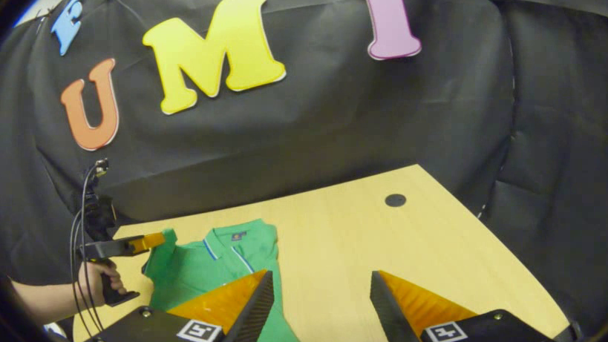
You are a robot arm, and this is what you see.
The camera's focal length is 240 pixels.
- depth check: point column 347, row 304 beyond point column 205, row 100? Answer yes or no.
- No.
- 1000 mm: is point column 432, row 187 farther than that from the camera? Answer yes or no.
- No.
- Estimate the distance between the camera and point column 513, row 171. Report lengths in millimetres. Reply in plain English.
- The distance between the lens and point column 513, row 171 is 586 mm.
